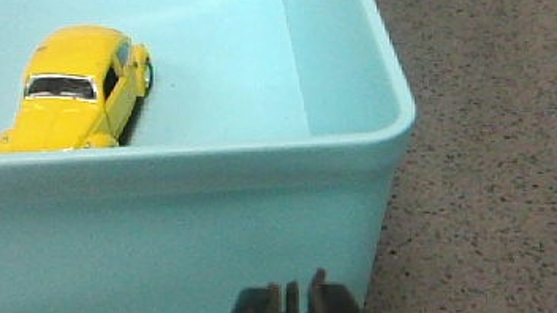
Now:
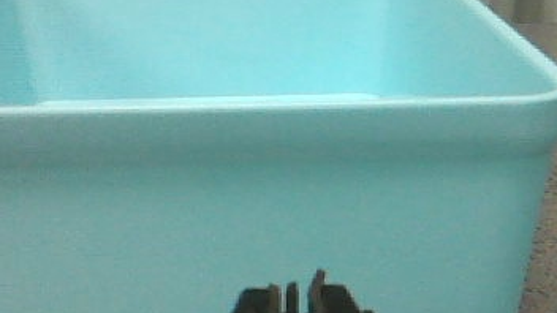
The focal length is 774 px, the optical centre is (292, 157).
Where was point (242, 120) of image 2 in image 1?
[100, 167]
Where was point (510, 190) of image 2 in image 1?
[356, 203]
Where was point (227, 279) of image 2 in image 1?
[102, 280]
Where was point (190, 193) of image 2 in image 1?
[58, 223]
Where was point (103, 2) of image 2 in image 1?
out of view
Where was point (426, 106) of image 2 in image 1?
[274, 149]
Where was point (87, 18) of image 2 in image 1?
out of view
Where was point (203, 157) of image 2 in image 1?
[65, 196]
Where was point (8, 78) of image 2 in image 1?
out of view
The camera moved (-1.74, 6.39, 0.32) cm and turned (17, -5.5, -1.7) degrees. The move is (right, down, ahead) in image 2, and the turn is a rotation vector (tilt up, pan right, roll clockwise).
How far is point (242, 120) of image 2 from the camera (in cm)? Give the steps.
Same point in image 1: (100, 167)
Lens distortion: small
With the camera's turn undone = (100, 167) rotated by (-17, 5.5, 1.7) degrees = (167, 397)
Parallax in y = 397 - 120 = 277 px
Pixels from centre = 397 - 157 = 240 px
Depth = (focal length * move down - pixels from centre * move ahead) / parallax = (774 * 6.39 - 240 * 0.32) / 277 = (4945.86 - 76.8) / 277 = 4869.06 / 277 = 17.6 cm
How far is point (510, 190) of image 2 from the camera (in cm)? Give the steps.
Same point in image 1: (356, 203)
Lens distortion: small
With the camera's turn undone = (356, 203) rotated by (-17, 5.5, 1.7) degrees = (434, 451)
Parallax in y = 451 - 190 = 261 px
Pixels from centre = 451 - 157 = 294 px
Depth = (focal length * move down - pixels from centre * move ahead) / parallax = (774 * 6.39 - 294 * 0.32) / 261 = (4945.86 - 94.08) / 261 = 4851.78 / 261 = 18.6 cm
